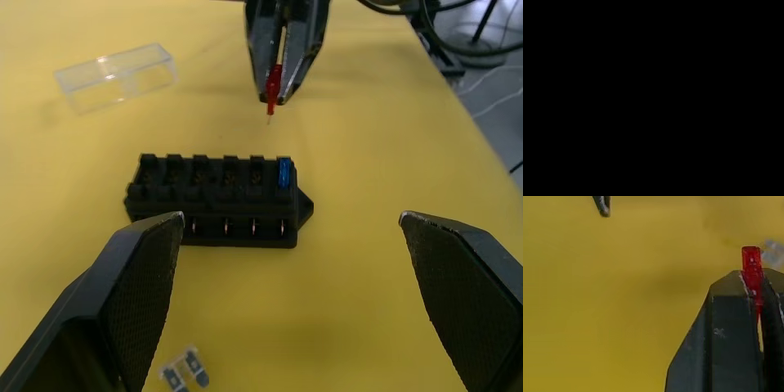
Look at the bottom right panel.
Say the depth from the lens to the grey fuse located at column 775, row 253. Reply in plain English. 19.8 centimeters or so.
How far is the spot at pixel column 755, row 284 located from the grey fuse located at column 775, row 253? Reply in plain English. Roughly 11.6 centimeters.
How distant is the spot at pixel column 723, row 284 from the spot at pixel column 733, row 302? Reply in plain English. About 1.3 centimeters.
